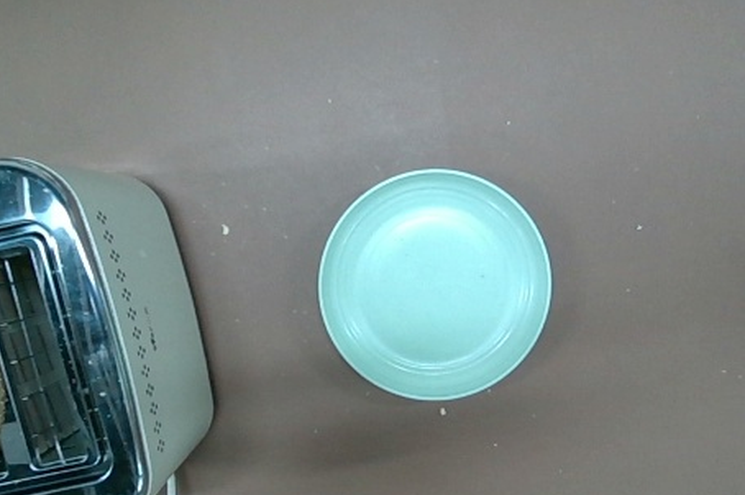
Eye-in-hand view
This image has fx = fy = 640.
Turning the picture 90 degrees anticlockwise into portrait, which half would hold the toaster, the top or bottom?
A) bottom
B) top
A)
Of the two upright gridlines in a rule-of-thirds overlay, which one, left or right, is more distant from the toaster?
A) left
B) right
B)
